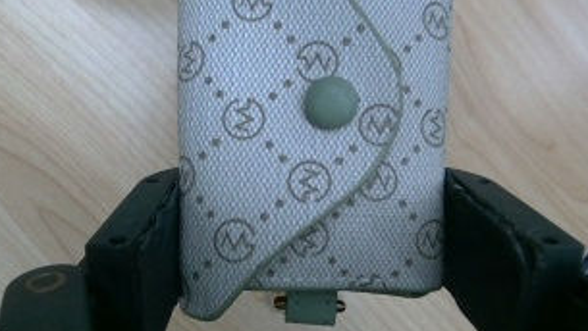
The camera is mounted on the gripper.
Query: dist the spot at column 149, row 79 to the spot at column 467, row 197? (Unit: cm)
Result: approximately 15.1 centimeters
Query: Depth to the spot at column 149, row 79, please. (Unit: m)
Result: approximately 0.188 meters
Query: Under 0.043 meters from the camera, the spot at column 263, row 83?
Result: no
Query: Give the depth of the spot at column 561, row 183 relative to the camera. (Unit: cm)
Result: approximately 25.3 centimeters
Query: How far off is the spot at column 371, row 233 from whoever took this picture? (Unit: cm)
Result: approximately 8.6 centimeters
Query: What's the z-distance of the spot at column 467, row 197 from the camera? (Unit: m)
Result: approximately 0.084 meters
